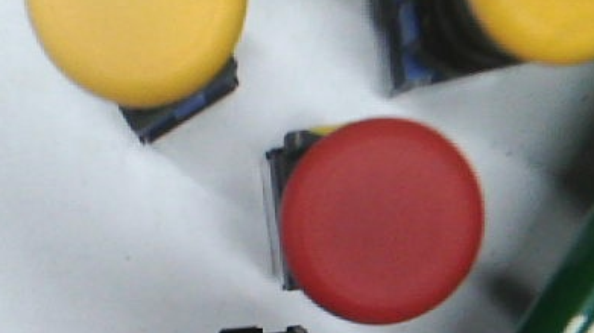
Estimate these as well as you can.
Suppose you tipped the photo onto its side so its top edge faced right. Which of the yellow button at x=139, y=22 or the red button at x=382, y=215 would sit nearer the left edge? The red button.
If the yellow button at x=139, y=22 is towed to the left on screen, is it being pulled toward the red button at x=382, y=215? No.
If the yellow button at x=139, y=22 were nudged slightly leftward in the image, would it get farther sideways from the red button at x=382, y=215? Yes.
